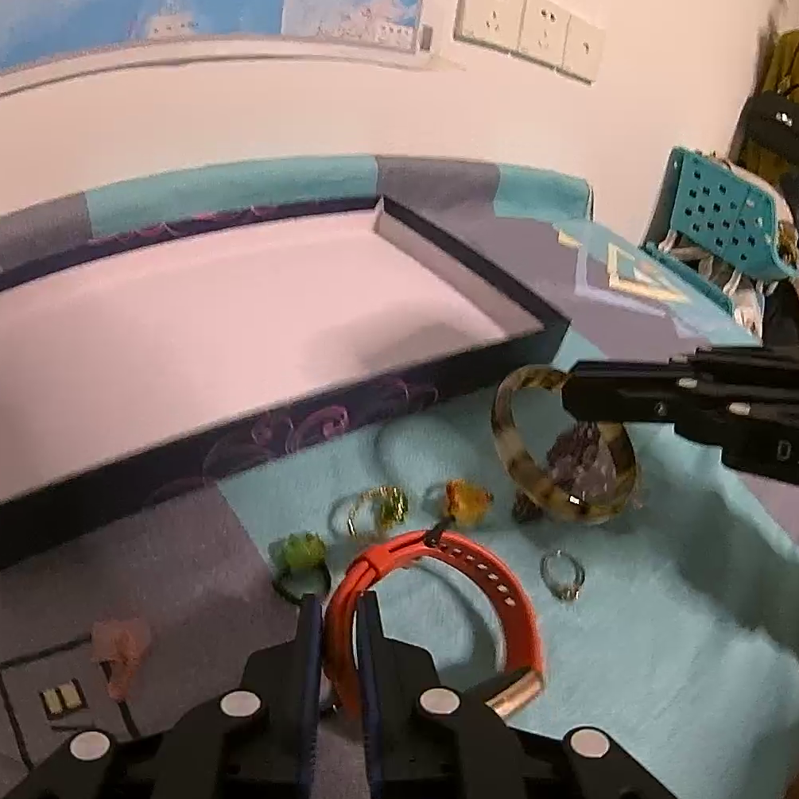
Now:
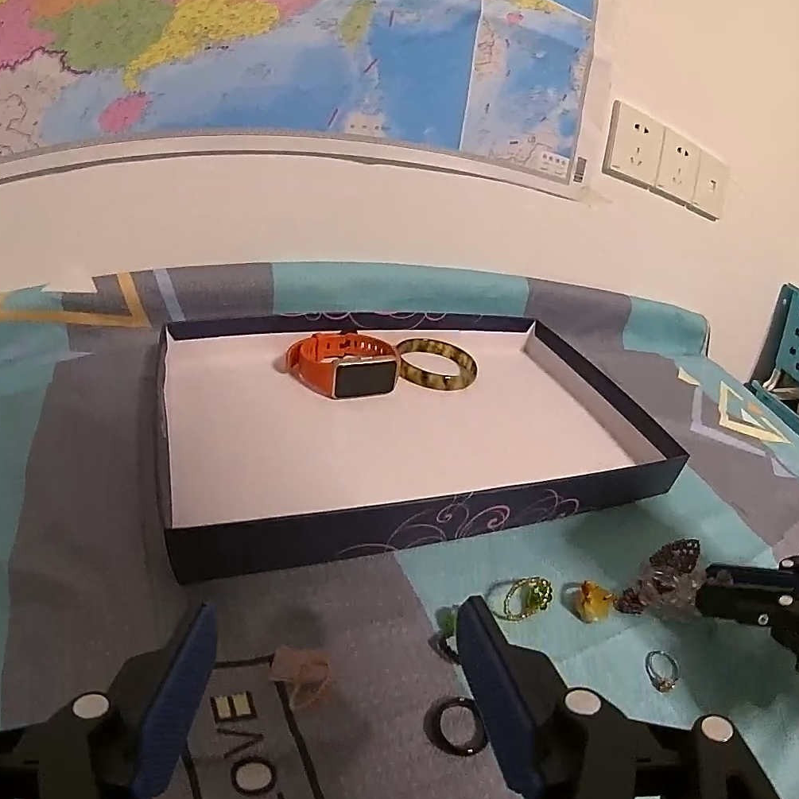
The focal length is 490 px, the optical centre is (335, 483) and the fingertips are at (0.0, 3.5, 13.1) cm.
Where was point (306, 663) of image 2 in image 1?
[120, 638]
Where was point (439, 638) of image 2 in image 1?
[274, 579]
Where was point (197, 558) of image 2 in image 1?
[2, 540]
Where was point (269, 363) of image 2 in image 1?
[85, 295]
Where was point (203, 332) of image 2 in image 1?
[15, 281]
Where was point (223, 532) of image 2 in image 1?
[20, 505]
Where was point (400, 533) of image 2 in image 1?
[216, 459]
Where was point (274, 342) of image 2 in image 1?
[89, 271]
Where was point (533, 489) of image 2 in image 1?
[375, 382]
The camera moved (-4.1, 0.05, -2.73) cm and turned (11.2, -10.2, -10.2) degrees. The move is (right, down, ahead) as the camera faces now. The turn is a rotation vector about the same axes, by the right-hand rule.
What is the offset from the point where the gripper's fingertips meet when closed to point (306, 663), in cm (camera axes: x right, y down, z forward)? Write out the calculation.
Same point in image 1: (120, 638)
Lens distortion: too large to triangulate
Depth ≈ 16.8 cm
Right of the camera ≈ -1.1 cm
Down from the camera ≈ 6.5 cm
From the fingertips = (right, down, depth) - fingertips = (-1.1, 6.5, 16.8) - (0.0, 3.5, 13.1) = (-1.1, 3.0, 3.7) cm
Between the fingers? no
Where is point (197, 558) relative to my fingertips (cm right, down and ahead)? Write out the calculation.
Same point in image 1: (2, 540)
Lens distortion: too large to triangulate
Depth ≈ 18.0 cm
Right of the camera ≈ -5.3 cm
Down from the camera ≈ 2.9 cm
From the fingertips = (right, down, depth) - fingertips = (-5.3, 2.9, 18.0) - (0.0, 3.5, 13.1) = (-5.3, -0.6, 4.9) cm
Between the fingers? no
